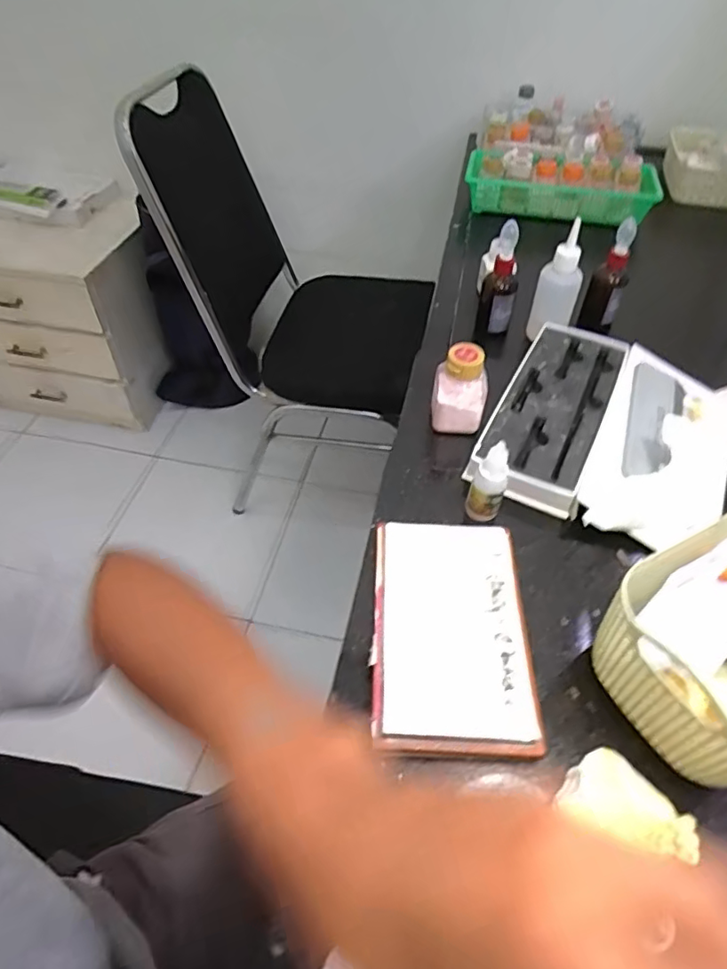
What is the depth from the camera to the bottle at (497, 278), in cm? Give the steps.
Opposite edges: (505, 221), (498, 337)
Actual span parallel to the image plane ≈ 14.1 cm
Span in the image = sqrt((505 - 498)^2 + (337 - 221)^2) = 116 px
Focal length ≈ 560 px
Depth = focal length * actual span / span in the image = 560 * 14.1 / 116 = 68.1 cm
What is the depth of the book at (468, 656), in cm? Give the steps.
Opposite edges: (456, 525), (456, 756)
Actual span parallel to the image plane ≈ 15.0 cm
Span in the image = 756 - 525 = 231 px
Depth = focal length * actual span / span in the image = 560 * 15.0 / 231 = 36.4 cm
